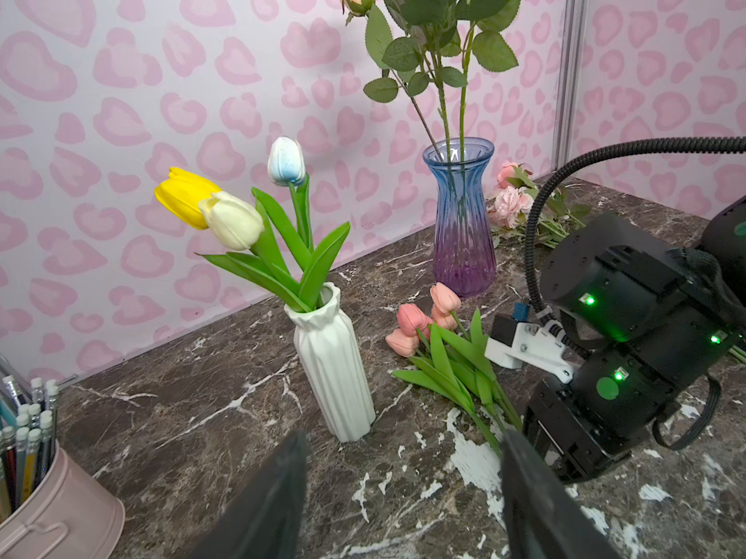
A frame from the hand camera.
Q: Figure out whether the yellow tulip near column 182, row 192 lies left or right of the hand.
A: left
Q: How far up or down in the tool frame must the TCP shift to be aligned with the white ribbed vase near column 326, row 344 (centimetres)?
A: down by 13.1 cm
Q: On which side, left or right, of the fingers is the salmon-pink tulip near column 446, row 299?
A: right
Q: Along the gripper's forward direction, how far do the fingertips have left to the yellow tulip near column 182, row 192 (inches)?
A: 6.8 in
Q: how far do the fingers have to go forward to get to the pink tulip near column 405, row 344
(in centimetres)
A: 31.3 cm
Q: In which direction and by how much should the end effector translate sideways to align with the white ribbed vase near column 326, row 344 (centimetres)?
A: left by 7.2 cm
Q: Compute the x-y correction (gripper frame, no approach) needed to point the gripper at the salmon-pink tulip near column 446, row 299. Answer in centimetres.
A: right by 6.1 cm / down by 18.5 cm
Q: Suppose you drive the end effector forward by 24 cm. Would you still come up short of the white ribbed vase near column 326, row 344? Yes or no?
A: no
